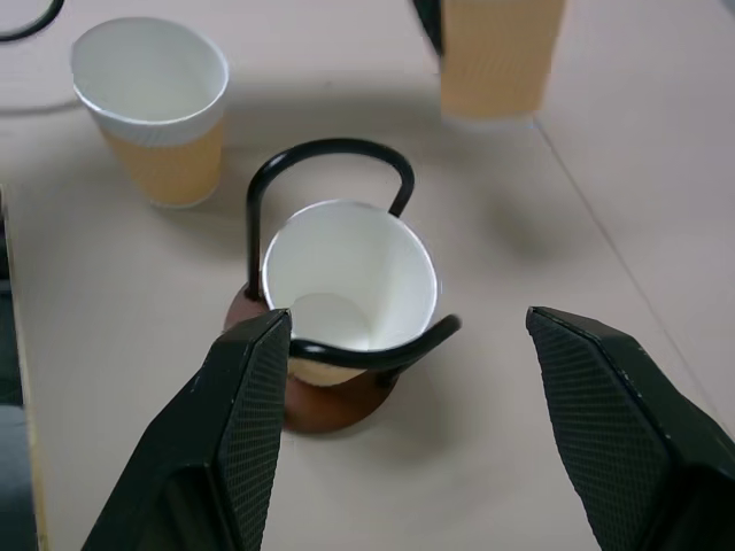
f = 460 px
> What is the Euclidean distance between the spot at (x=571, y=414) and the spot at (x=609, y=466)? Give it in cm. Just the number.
1.3
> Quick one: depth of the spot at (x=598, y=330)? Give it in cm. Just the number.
8.2
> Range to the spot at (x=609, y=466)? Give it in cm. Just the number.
7.1
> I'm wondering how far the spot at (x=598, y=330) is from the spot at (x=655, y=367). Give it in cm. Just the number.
1.2
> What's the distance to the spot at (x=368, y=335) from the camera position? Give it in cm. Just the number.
27.7
